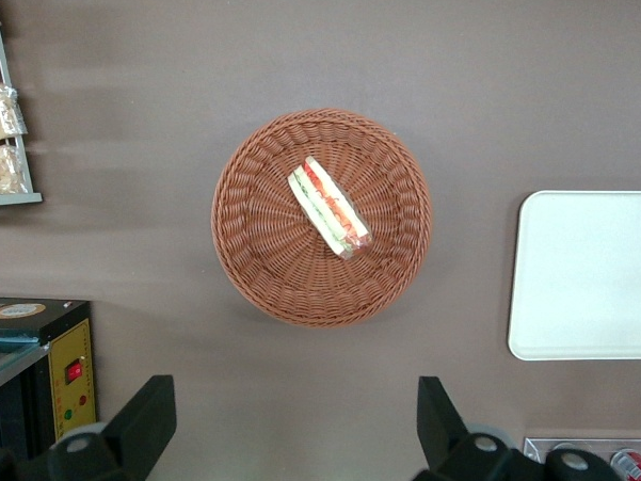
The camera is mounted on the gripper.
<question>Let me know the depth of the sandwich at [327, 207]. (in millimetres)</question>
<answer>Close to 507 mm.</answer>
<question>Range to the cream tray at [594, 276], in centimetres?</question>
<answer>Around 62.1 cm.</answer>
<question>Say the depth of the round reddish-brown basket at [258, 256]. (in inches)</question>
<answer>About 23.7 in from the camera.</answer>
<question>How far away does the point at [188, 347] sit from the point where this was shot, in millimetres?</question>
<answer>That's 641 mm.</answer>
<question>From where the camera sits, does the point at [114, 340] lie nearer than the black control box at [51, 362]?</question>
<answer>nope</answer>
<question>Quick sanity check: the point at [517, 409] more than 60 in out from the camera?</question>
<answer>nope</answer>
